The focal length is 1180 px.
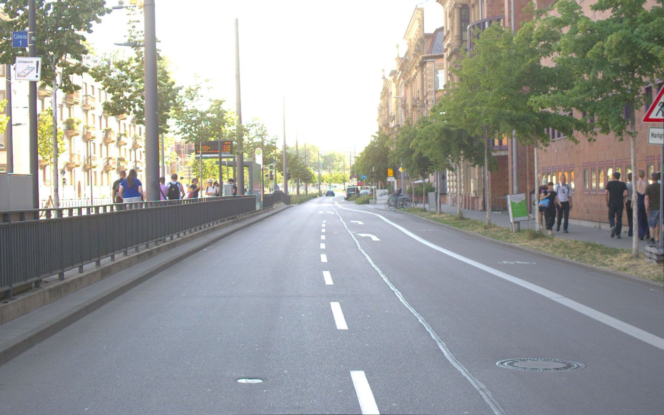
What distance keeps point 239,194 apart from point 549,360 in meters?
38.1

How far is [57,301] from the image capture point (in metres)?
14.3

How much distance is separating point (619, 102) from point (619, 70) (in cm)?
76

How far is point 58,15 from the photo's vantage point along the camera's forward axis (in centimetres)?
1940

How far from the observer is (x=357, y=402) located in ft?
28.5

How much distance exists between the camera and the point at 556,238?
32632mm

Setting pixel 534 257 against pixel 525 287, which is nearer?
pixel 525 287

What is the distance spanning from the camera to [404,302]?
1628cm

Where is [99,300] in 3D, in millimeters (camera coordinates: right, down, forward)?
(-2952, 1233, 15195)

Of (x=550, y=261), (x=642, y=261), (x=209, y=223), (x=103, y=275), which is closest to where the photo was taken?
(x=103, y=275)

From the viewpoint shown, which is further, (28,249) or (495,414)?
(28,249)

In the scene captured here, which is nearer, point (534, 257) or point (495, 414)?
point (495, 414)

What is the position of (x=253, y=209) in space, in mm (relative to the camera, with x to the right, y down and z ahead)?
(-3403, 289, 53033)

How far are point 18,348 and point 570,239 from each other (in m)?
23.2

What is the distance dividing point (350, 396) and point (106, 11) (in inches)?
436

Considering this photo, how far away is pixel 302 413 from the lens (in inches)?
325

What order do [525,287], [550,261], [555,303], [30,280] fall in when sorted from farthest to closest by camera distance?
[550,261]
[525,287]
[555,303]
[30,280]

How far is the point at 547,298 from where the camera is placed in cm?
1674

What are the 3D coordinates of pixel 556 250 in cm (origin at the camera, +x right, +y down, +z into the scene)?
(544, 112, 2846)

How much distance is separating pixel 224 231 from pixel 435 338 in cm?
2616

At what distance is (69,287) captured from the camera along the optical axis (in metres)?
15.1

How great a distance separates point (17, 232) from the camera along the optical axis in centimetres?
1299

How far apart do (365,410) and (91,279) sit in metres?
8.89
